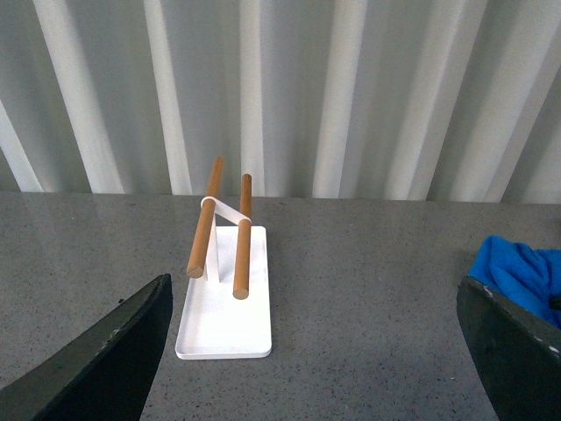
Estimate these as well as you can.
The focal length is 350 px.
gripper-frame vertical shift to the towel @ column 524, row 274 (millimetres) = 209 down
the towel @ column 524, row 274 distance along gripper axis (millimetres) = 259
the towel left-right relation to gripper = right
